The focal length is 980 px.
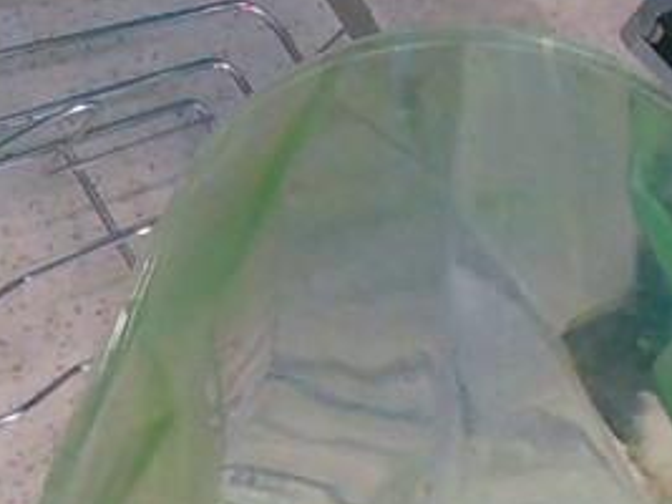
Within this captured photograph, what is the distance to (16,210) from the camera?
0.376 m

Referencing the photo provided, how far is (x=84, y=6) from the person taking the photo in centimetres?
42.8

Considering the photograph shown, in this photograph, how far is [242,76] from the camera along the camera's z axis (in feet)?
1.485

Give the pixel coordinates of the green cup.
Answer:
(441, 444)

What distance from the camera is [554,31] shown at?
59.7cm

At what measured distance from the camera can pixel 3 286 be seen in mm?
361

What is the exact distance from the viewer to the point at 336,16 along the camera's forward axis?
1.649ft

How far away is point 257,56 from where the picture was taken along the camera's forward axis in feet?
1.528
